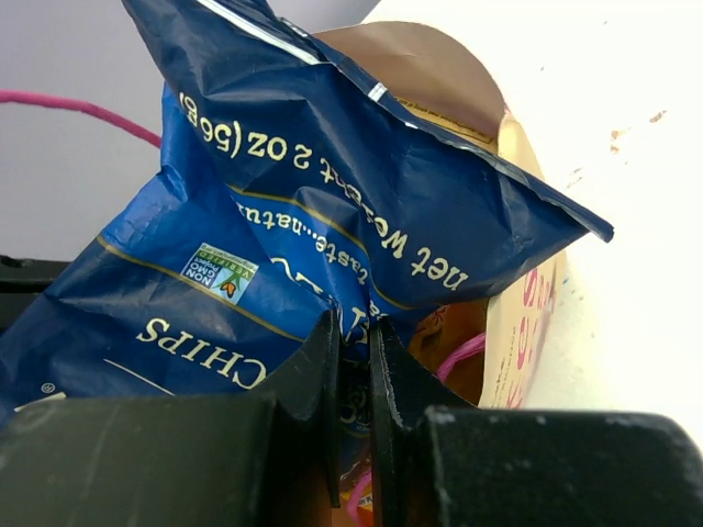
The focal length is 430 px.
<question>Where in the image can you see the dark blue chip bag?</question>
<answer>(276, 220)</answer>
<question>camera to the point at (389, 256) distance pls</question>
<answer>11.6 centimeters</answer>
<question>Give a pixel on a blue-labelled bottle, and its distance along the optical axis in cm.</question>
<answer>Not found</answer>
